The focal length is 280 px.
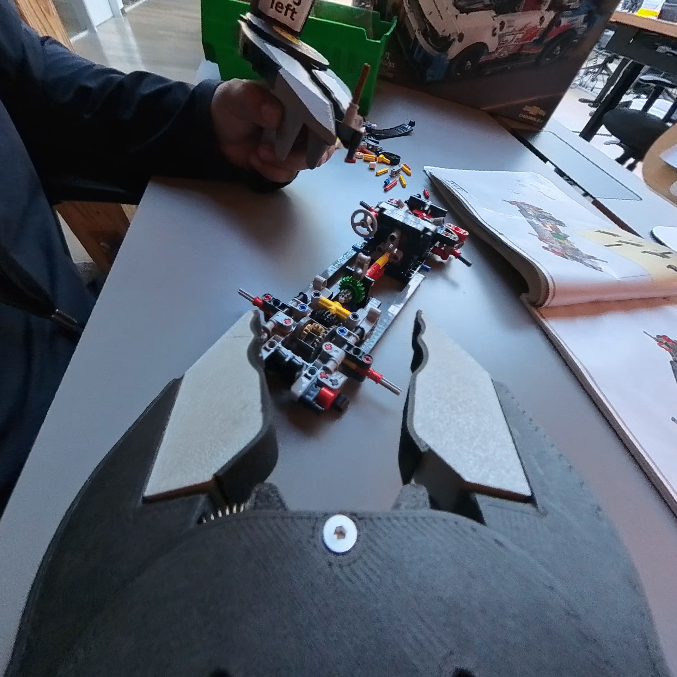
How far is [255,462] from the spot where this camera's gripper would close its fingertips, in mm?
97

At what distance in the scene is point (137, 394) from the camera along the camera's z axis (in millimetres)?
173

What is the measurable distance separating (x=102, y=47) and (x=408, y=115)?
4.112 m

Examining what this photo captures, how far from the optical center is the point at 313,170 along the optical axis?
0.363 meters

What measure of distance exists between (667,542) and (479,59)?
30.69 inches

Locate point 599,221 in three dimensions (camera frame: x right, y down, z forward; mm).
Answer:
(325, -145, 353)

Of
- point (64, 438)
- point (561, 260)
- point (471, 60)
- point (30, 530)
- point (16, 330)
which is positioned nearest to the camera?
point (30, 530)

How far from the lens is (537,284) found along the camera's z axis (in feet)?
0.825

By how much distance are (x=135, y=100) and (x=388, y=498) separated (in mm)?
411

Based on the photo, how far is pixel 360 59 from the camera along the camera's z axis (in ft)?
1.435

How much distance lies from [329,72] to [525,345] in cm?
29.8

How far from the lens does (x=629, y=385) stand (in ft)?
0.718

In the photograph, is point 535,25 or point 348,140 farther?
point 535,25

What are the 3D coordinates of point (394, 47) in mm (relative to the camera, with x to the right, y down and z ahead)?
(117, -611, 597)

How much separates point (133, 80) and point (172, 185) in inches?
3.78

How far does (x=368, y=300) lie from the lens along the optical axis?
0.738 feet

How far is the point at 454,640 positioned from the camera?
0.128 ft

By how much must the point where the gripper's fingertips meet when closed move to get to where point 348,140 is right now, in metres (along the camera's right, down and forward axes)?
(0.007, -0.119, 0.038)

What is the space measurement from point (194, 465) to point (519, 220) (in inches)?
15.02

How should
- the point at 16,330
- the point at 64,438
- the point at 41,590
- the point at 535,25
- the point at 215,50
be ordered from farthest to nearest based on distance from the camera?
the point at 535,25 → the point at 215,50 → the point at 16,330 → the point at 64,438 → the point at 41,590

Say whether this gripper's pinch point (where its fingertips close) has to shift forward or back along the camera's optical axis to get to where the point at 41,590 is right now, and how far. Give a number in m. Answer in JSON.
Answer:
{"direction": "back", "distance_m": 0.107}

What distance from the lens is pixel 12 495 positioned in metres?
0.137

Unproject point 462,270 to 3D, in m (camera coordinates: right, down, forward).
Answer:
(0.124, -0.068, 0.284)

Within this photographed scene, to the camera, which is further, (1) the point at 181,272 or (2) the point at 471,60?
(2) the point at 471,60

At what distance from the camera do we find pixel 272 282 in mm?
240

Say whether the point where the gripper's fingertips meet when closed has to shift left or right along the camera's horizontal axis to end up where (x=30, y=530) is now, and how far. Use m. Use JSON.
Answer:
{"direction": "left", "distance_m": 0.141}

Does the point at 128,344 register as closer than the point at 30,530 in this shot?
No
